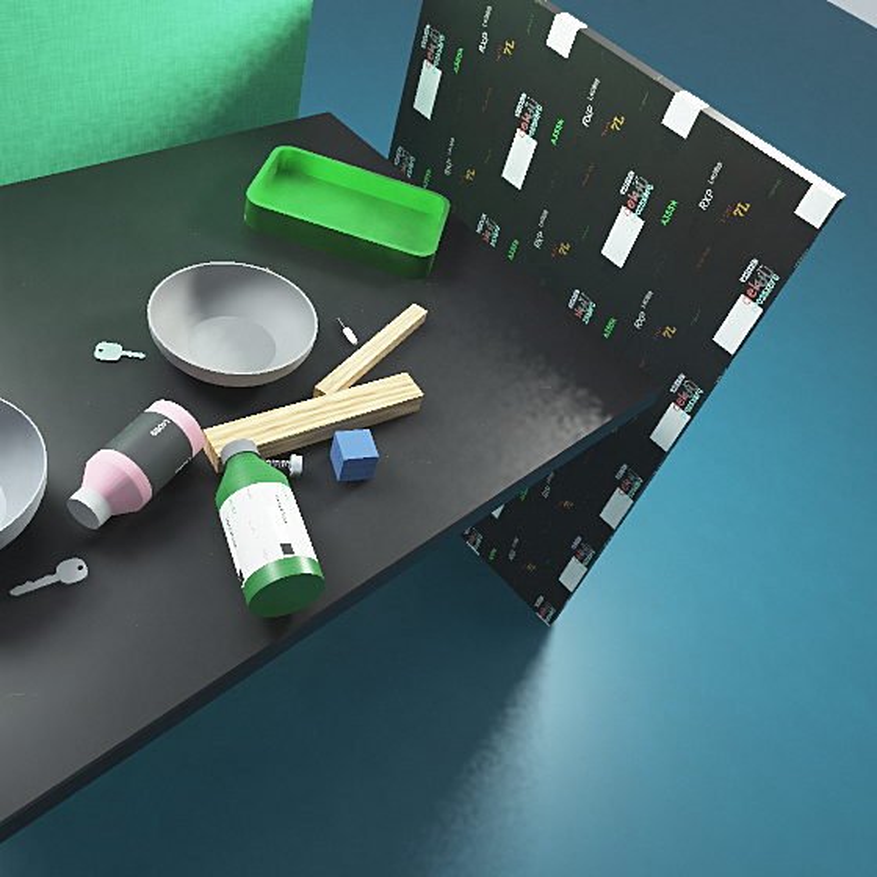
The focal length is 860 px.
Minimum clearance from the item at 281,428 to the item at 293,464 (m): 0.008 meters
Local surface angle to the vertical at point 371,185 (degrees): 2 degrees
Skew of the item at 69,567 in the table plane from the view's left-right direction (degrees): 33 degrees
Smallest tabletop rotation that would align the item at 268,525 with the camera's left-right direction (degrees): 67 degrees
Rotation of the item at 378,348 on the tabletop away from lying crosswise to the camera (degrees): 58 degrees
